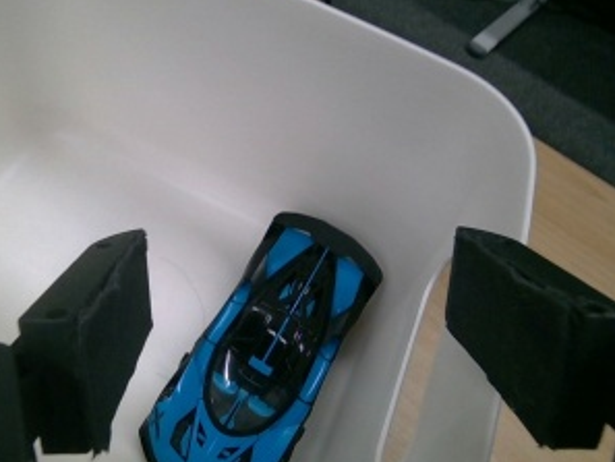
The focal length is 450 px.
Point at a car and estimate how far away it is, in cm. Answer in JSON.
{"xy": [222, 425], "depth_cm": 20.4}
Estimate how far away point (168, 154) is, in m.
0.281
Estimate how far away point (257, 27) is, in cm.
19.4
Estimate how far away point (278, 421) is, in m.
0.209
